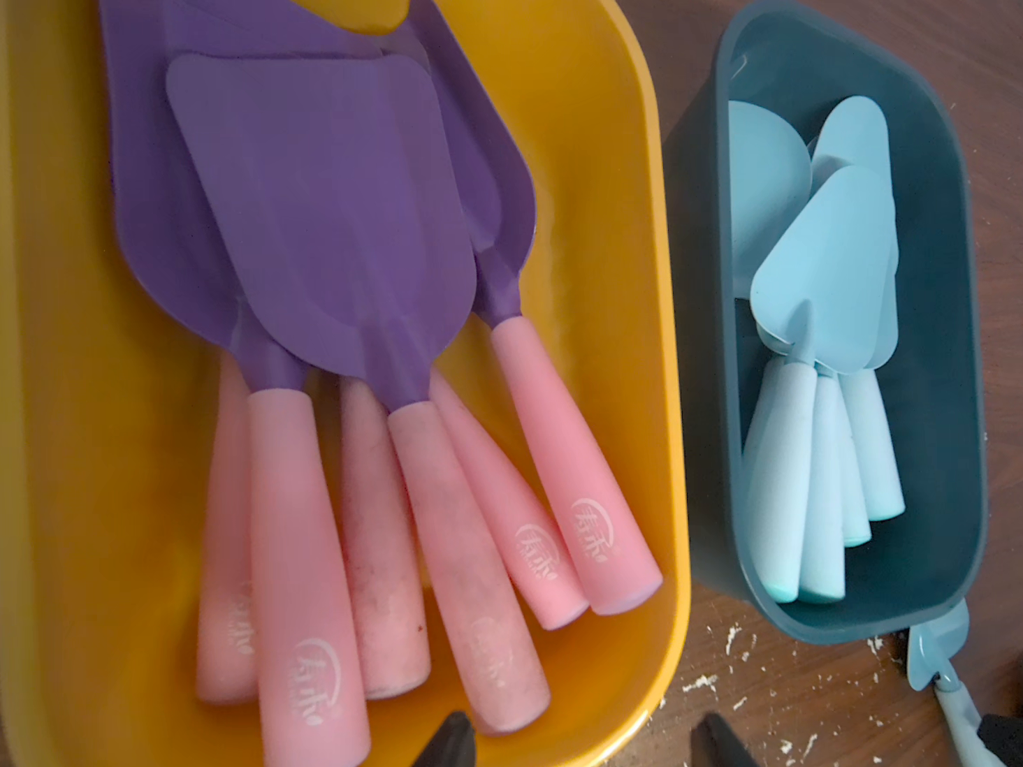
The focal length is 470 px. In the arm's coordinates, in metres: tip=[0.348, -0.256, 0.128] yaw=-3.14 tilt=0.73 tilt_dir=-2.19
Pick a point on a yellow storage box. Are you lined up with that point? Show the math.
Yellow storage box: pixel (663, 364)
Where the gripper would land if lowered straight down: (500, 633)
Gap right in the image ≈ 0.052 m
Gap up in the image ≈ 0.079 m
Image right, in the arm's axes = (cos(yaw), sin(yaw)) = (cos(-3.14), sin(-3.14)) = (-1.000, -0.002)
Image up, in the arm's axes = (-sin(yaw), cos(yaw)) = (0.002, -1.000)
Move = gap right * image right + gap up * image up = 0.052 * (-1.000, -0.002) + 0.079 * (0.002, -1.000) = (-0.052, -0.079) m
New position = tip + move = (0.348, -0.256) + (-0.052, -0.079) = (0.296, -0.335) m
Length of the move = sqrt((-0.052)^2 + (-0.079)^2) = 0.095 m
Lined up (within 0.02 m)? 0.095 >= 0.02, so no
